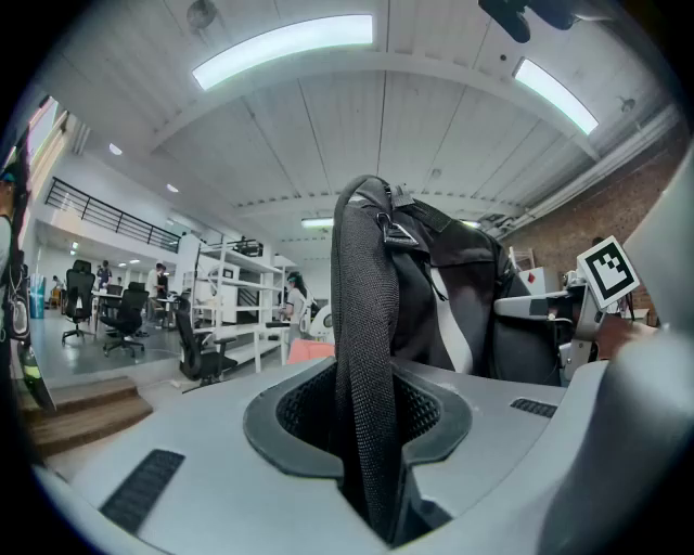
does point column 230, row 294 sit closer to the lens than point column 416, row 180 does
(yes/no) no
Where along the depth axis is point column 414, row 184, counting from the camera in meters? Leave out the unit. 2.28
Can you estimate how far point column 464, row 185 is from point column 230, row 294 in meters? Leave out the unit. 7.05
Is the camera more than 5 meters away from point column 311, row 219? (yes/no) no
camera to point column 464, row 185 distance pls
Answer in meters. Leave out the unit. 2.15
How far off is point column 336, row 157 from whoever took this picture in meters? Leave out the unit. 1.80
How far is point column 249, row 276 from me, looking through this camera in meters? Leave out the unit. 5.60
